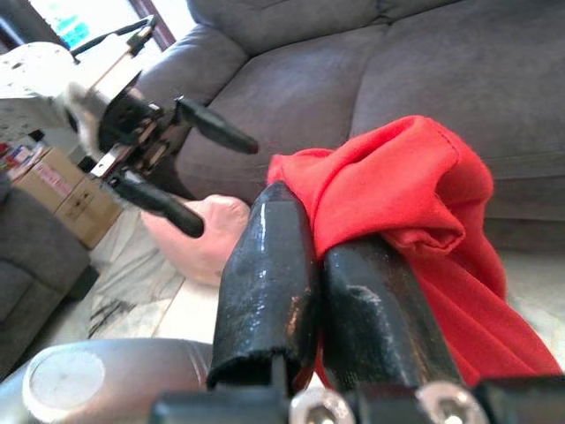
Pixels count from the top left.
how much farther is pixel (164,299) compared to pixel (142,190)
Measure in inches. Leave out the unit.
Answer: 37.3
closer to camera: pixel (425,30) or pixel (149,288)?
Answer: pixel (425,30)
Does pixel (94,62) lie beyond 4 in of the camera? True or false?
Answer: True.
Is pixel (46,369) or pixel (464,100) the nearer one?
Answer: pixel (46,369)
